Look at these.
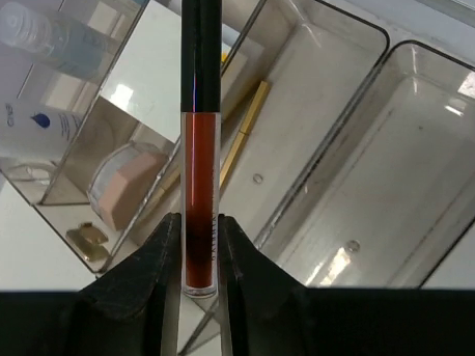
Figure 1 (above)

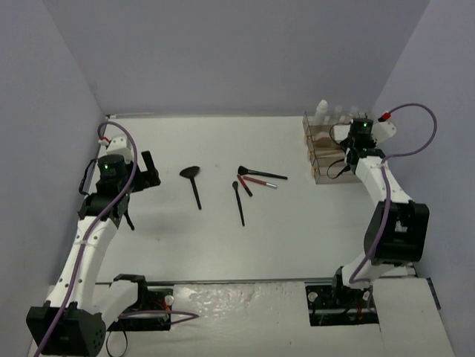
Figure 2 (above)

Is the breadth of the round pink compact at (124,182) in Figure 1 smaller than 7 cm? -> Yes
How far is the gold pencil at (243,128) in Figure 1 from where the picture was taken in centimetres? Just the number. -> 30.5
